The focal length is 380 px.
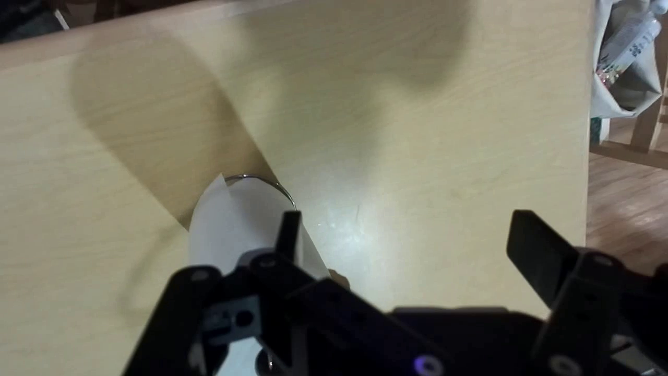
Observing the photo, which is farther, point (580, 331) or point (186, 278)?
point (186, 278)

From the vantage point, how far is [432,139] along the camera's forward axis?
24.11 inches

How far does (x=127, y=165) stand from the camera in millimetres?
512

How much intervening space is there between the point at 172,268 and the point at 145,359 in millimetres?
544

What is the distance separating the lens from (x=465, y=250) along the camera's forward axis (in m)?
0.702

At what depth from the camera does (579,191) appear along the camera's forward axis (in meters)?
0.722

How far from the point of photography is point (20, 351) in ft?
1.848

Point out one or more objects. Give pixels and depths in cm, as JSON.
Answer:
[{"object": "white bag", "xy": [646, 78], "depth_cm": 79.6}]

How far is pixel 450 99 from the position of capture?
597 millimetres

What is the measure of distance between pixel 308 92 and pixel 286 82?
0.109 feet

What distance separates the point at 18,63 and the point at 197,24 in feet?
0.683

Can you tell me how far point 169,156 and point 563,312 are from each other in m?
0.521

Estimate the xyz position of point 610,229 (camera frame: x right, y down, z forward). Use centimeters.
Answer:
(133.8, 19.9, 187.3)

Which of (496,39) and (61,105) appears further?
(496,39)

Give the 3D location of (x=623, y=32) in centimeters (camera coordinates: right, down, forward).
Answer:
(56.9, -31.1, 76.0)

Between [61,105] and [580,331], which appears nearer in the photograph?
[580,331]

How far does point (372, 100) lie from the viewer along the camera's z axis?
56.7 cm

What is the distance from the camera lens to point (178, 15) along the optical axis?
1.549ft
